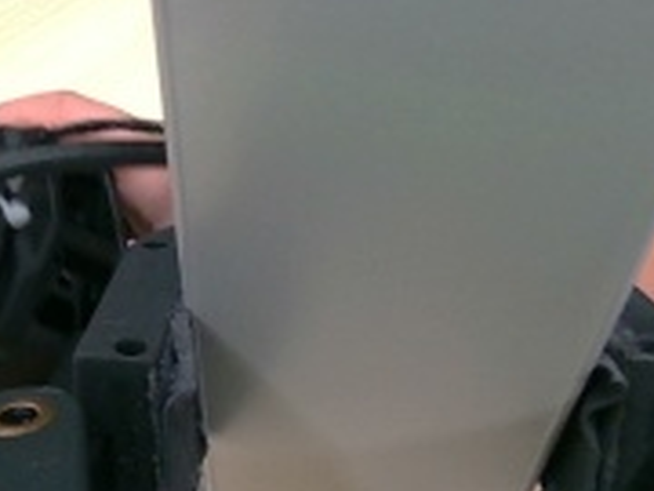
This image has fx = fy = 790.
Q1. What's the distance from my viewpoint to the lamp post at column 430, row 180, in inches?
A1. I'd say 2.7 inches.

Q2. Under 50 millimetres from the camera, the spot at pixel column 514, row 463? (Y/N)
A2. N

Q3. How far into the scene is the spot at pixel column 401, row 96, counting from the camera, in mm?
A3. Close to 62 millimetres.

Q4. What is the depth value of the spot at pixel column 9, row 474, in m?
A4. 0.061 metres.

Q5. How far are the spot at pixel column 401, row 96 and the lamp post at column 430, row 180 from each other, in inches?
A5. Roughly 0.3 inches.

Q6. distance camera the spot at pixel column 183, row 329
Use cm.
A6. Estimated at 8.4 centimetres.

